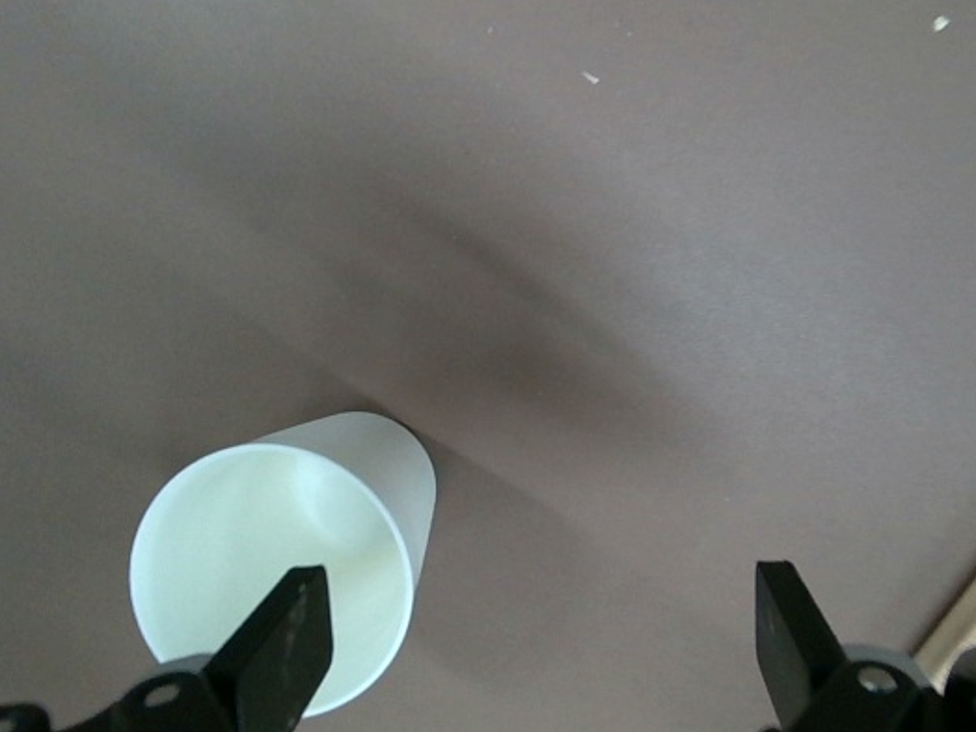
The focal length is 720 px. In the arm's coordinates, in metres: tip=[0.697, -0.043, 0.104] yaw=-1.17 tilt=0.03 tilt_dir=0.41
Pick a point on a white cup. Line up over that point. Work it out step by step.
White cup: pixel (334, 492)
Where the gripper would land: (557, 449)
Gap right in the picture ~ -0.082 m
Gap up in the picture ~ -0.014 m
Picture right, in the arm's axes = (cos(yaw), sin(yaw)) = (cos(-1.17), sin(-1.17)) = (0.390, -0.921)
Picture up, in the arm's axes = (-sin(yaw), cos(yaw)) = (0.921, 0.390)
Move = gap right * picture right + gap up * picture up = -0.082 * (0.390, -0.921) + (-0.014) * (0.921, 0.390) = (-0.045, 0.070) m
New position = tip + move = (0.697, -0.043) + (-0.045, 0.070) = (0.652, 0.027) m
Distance to move = sqrt((-0.045)**2 + 0.070**2) = 0.083 m
Lined up before moving (within 0.02 m)? 0.083 >= 0.02, so no
